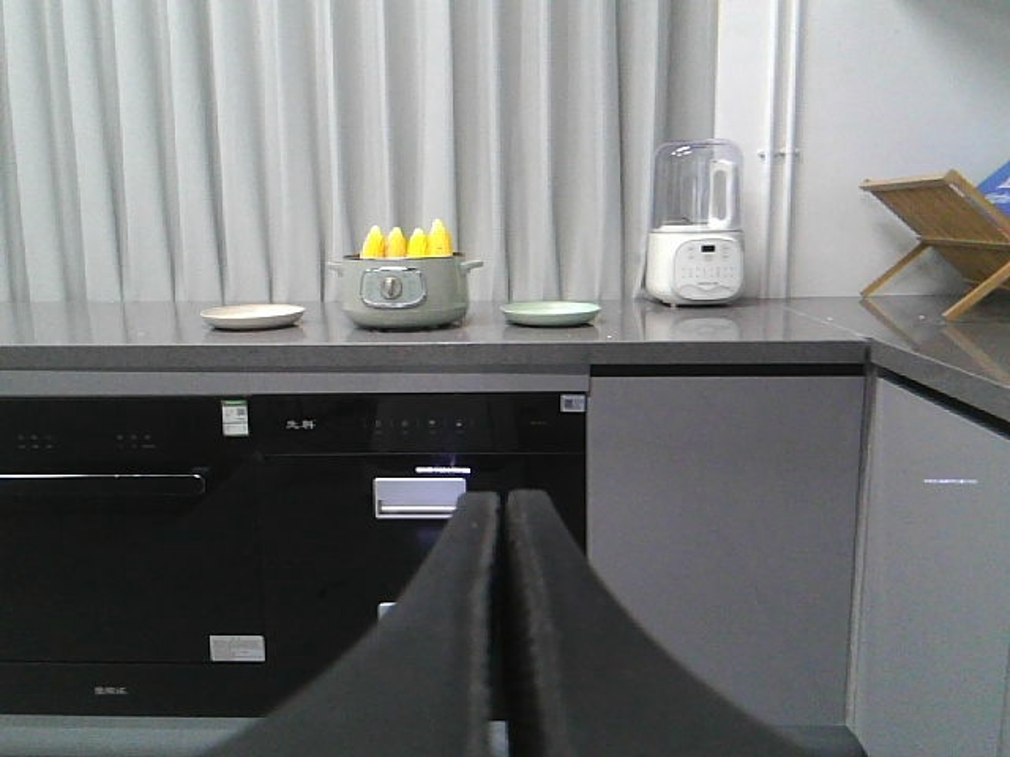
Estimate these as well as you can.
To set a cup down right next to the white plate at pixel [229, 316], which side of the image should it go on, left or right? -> left
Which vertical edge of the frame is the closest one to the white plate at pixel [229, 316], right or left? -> left
